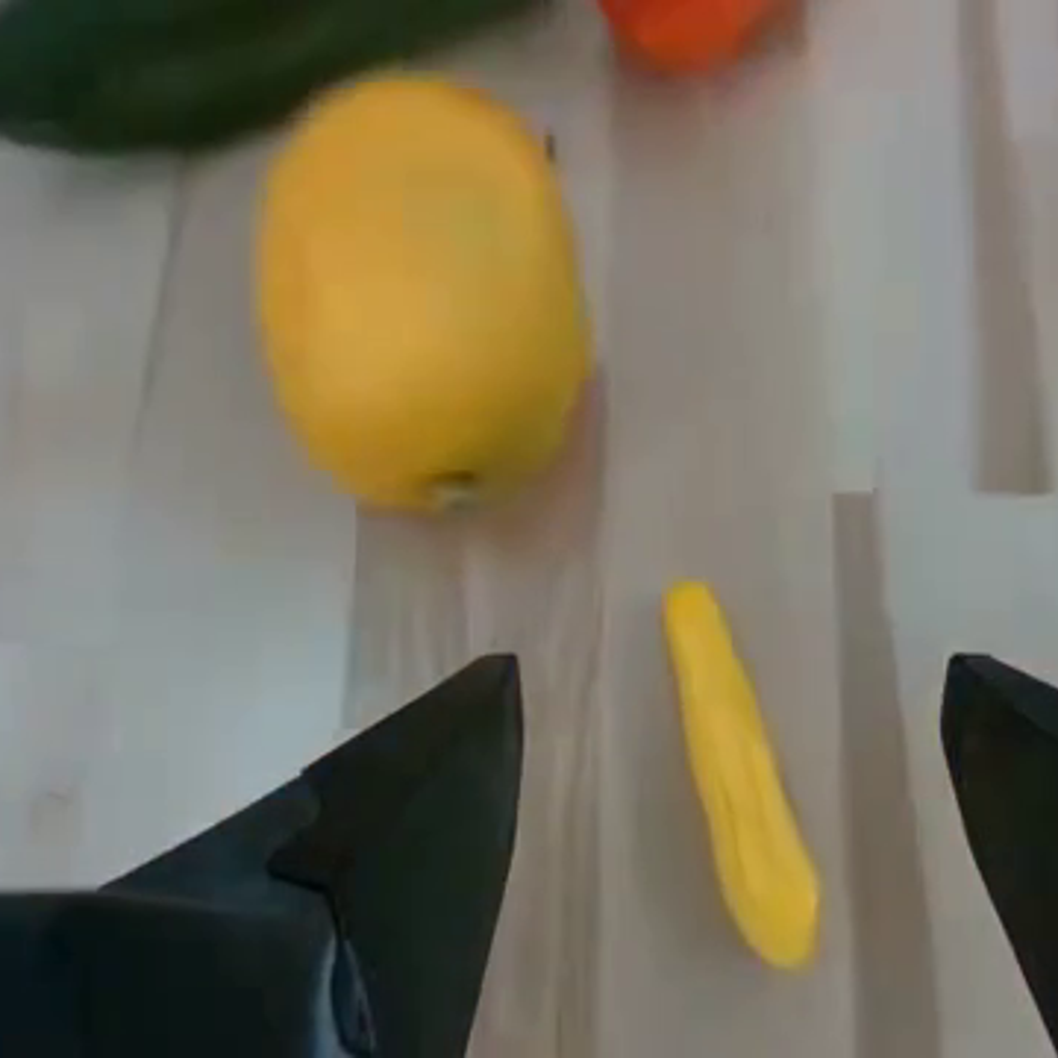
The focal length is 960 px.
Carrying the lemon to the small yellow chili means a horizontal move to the right in the frame.
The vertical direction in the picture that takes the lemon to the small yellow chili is down.
